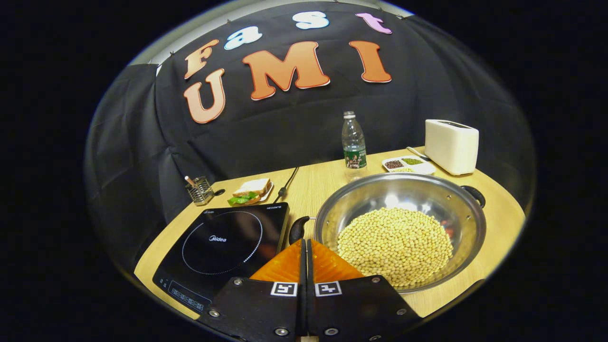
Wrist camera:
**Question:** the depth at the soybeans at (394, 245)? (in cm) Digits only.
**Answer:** 17.7

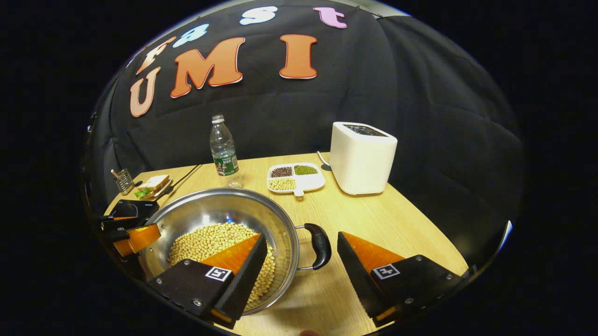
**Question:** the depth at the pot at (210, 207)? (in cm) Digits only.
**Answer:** 23.4

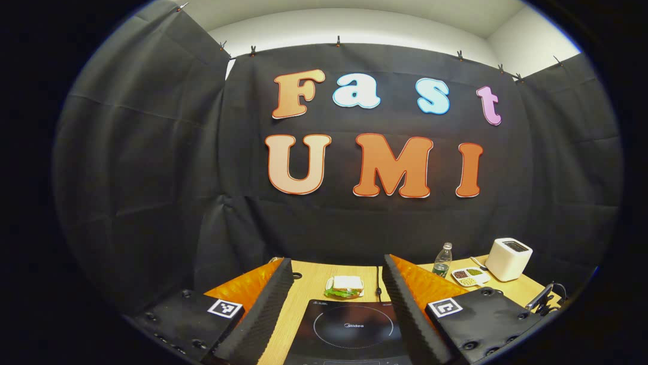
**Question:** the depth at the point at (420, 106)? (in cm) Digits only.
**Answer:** 76.7

